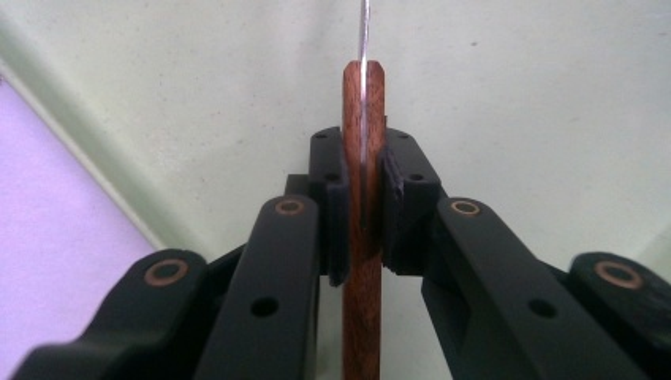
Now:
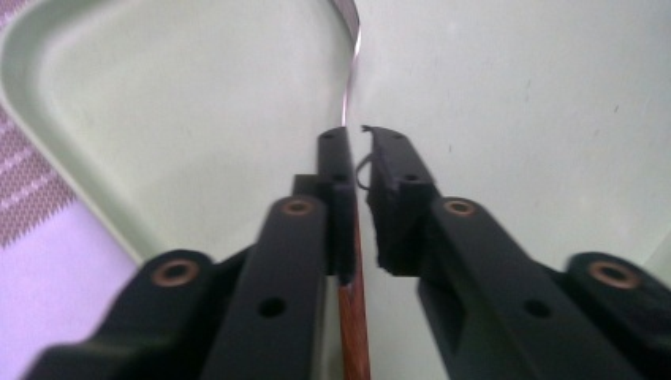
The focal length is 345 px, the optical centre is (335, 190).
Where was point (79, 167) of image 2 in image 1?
[0, 34]
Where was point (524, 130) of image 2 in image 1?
[568, 26]
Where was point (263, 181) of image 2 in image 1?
[238, 69]
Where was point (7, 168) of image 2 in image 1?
out of view
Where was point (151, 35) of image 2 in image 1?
out of view
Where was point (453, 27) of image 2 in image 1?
out of view
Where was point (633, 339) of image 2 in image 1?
on the gripper
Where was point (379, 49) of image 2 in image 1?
out of view
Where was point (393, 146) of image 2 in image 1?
on the gripper
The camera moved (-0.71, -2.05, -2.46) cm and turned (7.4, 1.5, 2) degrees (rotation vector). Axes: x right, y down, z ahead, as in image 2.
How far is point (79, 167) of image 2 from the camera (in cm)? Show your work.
In image 1: (0, 34)
Lens distortion: small
Without the rotation = (0, 34) rotated by (-7.4, -1.5, -2) degrees = (-6, 93)
Shift in x = -6 - 79 = -85 px
Pixels from centre = -6 - 335 = -341 px
Depth = (focal length × move right - pixels from centre × move ahead) / shift = (345 × (-0.71) - (-341) × (-2.46)) / (-85) = (-244.95 - 838.86) / (-85) = -1083.81 / (-85) = 12.8 cm
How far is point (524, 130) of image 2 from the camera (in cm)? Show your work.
In image 1: (568, 26)
Lens distortion: small
Without the rotation = (568, 26) rotated by (-7.4, -1.5, -2) degrees = (539, 73)
Shift in y = 73 - 130 = -57 px
Pixels from centre = 73 - 190 = -117 px
Depth = (focal length × move down - pixels from centre × move ahead) / shift = (345 × (-2.05) - (-117) × (-2.46)) / (-57) = (-707.25 - 287.82) / (-57) = -995.07 / (-57) = 17.5 cm
